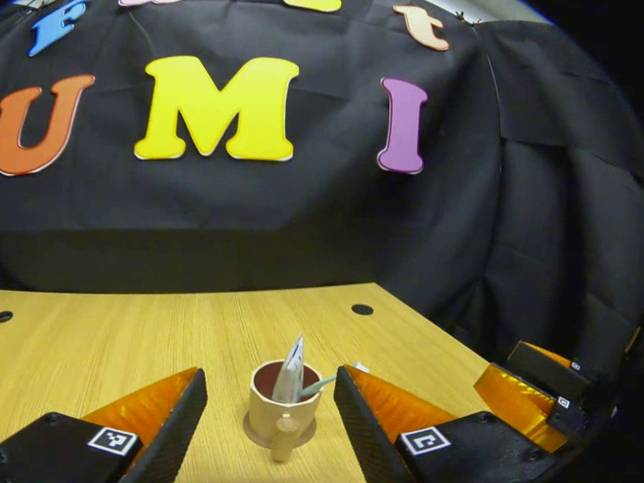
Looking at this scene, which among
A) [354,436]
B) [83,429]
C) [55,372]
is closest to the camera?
[83,429]

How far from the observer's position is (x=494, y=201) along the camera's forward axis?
72.0cm

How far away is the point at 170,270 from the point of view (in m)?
0.475

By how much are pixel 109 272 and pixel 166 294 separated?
0.135m

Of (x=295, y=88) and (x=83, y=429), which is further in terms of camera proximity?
(x=295, y=88)

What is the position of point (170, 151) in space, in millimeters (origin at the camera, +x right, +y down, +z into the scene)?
(-246, -181, 390)

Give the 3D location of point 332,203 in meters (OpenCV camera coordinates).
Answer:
(0.023, -0.086, 0.547)

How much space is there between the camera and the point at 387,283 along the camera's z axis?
67.8 centimetres

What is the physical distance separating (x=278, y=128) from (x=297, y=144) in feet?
0.156

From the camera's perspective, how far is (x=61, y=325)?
32.3 cm

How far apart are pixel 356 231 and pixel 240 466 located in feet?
1.731

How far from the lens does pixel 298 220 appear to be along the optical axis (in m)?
0.532

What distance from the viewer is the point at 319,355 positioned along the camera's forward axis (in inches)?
17.00

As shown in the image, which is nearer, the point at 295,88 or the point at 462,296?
the point at 295,88

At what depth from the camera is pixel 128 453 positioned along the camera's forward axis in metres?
0.042

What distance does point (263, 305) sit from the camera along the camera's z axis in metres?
0.534

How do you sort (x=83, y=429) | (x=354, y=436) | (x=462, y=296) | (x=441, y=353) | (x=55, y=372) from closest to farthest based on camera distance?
1. (x=83, y=429)
2. (x=354, y=436)
3. (x=55, y=372)
4. (x=441, y=353)
5. (x=462, y=296)

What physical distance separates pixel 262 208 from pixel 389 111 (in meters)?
0.353

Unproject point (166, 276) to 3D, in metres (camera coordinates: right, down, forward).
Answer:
(-0.304, 0.075, 0.476)

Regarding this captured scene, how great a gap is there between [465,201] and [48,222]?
0.957m

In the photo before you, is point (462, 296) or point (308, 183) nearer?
point (308, 183)

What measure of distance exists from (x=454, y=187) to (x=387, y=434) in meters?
0.705

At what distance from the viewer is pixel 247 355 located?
402mm
